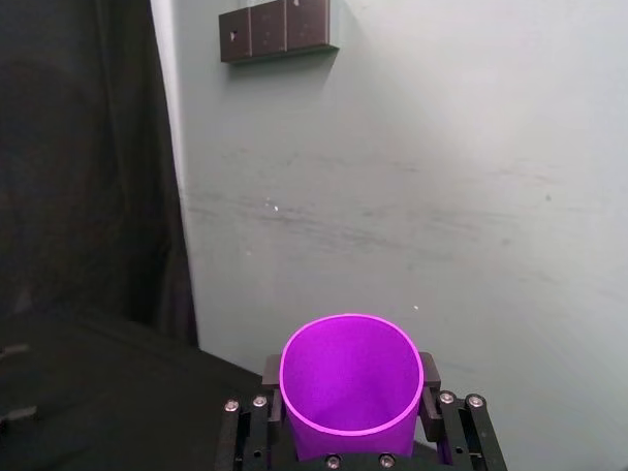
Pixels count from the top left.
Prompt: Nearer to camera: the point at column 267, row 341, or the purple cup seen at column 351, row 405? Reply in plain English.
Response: Measured from the camera, the closer of the point at column 267, row 341 and the purple cup seen at column 351, row 405 is the purple cup seen at column 351, row 405.

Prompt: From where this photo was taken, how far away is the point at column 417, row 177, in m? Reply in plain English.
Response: The camera is separated from the point at column 417, row 177 by 0.664m.

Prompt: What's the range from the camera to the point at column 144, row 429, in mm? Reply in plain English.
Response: From where the picture was taken, the point at column 144, row 429 is about 462mm away.

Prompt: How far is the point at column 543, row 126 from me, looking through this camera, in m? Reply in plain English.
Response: Relative to the camera, the point at column 543, row 126 sits at a depth of 0.545m.

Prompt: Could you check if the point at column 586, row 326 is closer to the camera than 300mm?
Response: no

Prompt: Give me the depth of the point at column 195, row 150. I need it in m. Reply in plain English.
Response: Measured from the camera, the point at column 195, row 150 is 0.988m away.

